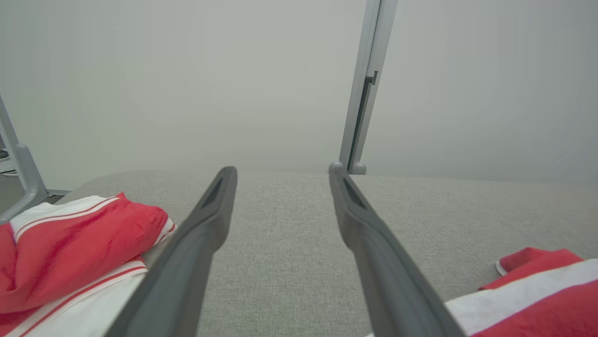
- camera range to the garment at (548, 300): 17 centimetres
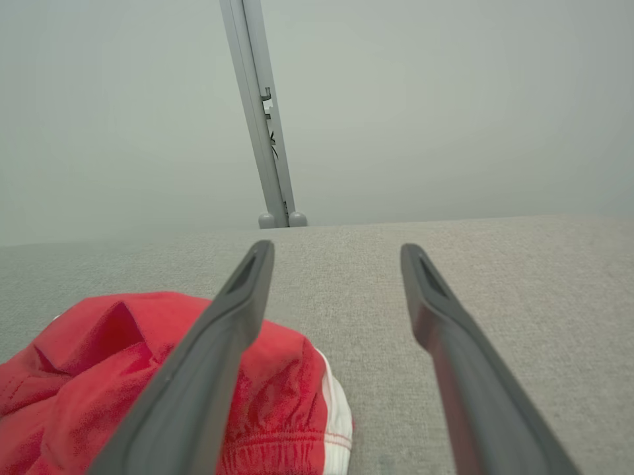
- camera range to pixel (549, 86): 50 centimetres
